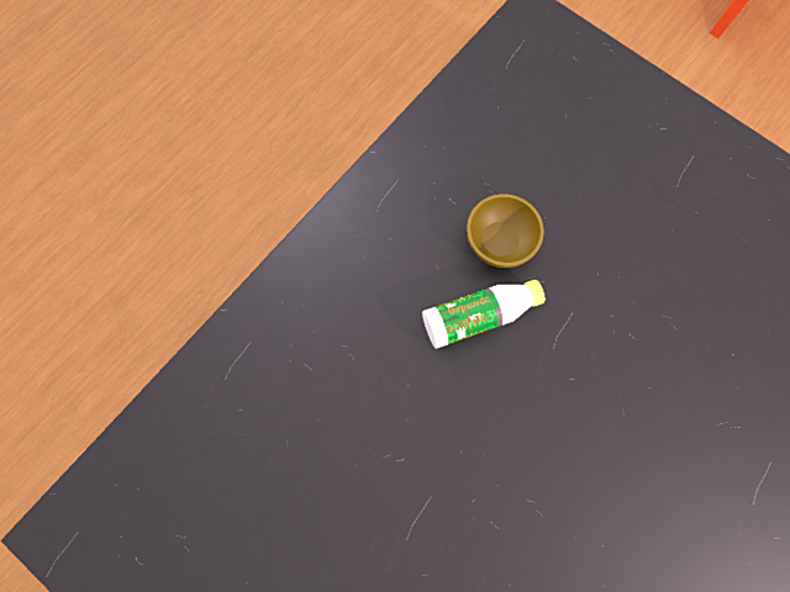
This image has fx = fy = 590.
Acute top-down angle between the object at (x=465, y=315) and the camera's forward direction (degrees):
69 deg
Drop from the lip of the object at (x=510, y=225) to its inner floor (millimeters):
33 millimetres
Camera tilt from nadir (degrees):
15 deg
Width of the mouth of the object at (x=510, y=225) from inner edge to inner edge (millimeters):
86 millimetres
